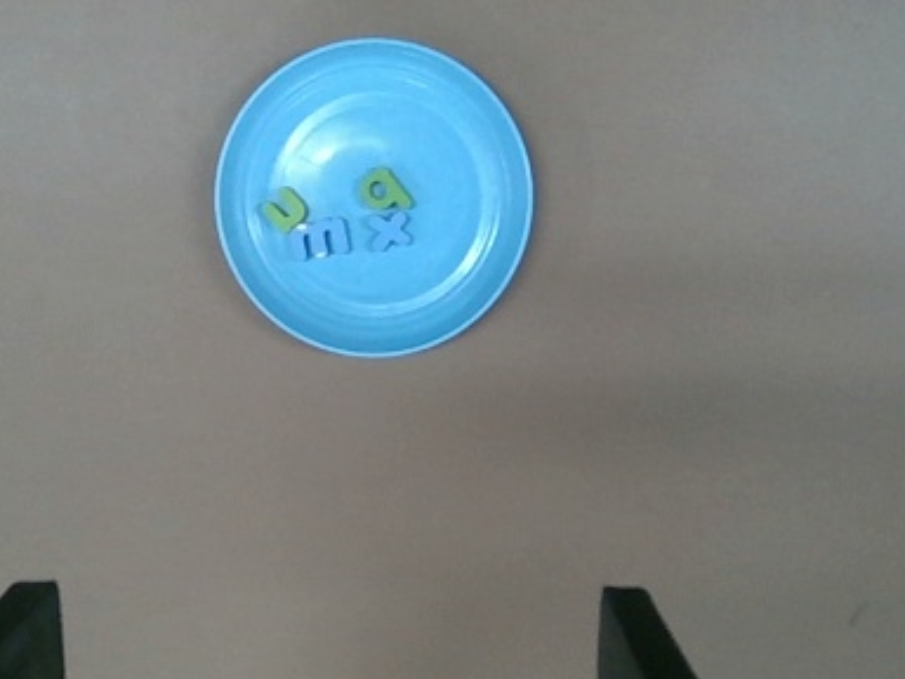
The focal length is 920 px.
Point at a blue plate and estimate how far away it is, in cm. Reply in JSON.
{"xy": [371, 170], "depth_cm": 59.0}
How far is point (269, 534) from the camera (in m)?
0.632
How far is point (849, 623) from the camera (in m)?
0.643
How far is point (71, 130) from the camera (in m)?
0.592
